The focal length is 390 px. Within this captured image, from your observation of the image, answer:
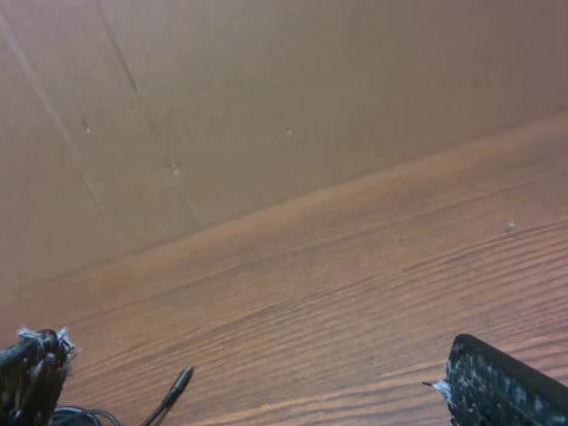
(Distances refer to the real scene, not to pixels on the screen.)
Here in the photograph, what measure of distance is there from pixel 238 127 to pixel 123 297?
0.990ft

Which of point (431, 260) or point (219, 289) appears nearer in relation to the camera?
point (431, 260)

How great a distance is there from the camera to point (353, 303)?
374mm

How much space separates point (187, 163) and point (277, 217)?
0.549 ft

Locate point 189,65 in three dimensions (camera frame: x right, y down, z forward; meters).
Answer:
(-0.137, -0.213, 0.547)

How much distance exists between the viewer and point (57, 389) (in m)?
0.083

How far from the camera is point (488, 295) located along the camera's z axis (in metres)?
0.331

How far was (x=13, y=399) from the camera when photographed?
0.069 metres

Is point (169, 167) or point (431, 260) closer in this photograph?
point (431, 260)

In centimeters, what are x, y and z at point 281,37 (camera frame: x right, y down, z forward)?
(-0.5, -24.7, 53.7)

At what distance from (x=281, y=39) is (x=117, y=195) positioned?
35.7 cm

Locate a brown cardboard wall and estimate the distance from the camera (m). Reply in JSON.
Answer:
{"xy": [241, 107], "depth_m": 0.574}

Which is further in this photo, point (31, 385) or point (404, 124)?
point (404, 124)

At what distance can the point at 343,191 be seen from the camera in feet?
1.966

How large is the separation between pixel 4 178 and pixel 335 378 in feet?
2.006

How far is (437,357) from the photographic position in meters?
0.294

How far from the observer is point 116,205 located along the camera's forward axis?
0.630 m

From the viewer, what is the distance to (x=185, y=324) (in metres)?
0.432
